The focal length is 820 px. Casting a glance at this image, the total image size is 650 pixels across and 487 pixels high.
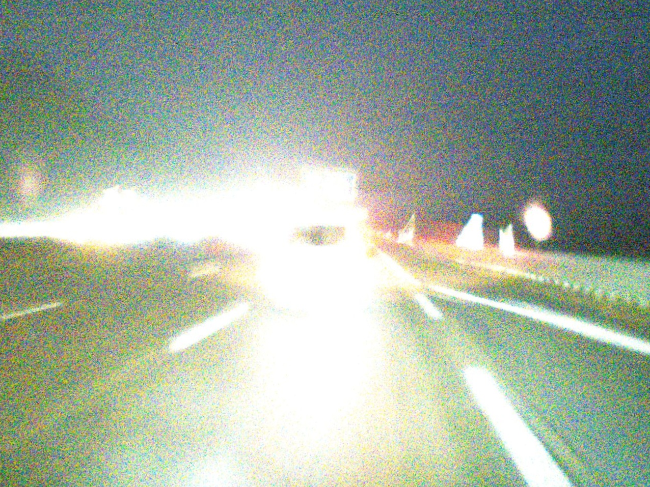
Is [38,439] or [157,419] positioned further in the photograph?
[157,419]

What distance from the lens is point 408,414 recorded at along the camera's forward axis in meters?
6.92

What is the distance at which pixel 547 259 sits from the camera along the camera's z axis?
99.4 feet

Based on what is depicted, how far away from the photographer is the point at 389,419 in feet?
22.5

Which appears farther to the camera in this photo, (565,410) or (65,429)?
(565,410)

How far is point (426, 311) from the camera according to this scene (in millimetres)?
16211

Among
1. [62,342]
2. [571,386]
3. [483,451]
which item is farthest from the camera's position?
[62,342]

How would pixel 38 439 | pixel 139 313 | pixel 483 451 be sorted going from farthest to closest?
pixel 139 313
pixel 38 439
pixel 483 451

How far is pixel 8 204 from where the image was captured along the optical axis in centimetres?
3112

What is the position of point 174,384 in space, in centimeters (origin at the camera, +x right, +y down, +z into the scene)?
(-150, 135, 842)

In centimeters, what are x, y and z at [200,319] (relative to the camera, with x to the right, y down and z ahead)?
(-213, 125, 1447)

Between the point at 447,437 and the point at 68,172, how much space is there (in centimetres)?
2766

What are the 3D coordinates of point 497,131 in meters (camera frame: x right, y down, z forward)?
(6.49, -4.02, 30.53)

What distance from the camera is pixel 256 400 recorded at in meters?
7.54

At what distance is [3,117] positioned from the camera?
30747 mm

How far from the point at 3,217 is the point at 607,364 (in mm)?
26259

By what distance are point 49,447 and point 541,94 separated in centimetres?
2694

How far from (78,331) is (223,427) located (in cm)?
664

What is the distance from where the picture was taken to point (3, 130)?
30831 mm

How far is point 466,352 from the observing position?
10825 millimetres

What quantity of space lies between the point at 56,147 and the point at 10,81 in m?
2.69

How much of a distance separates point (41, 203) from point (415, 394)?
86.5ft
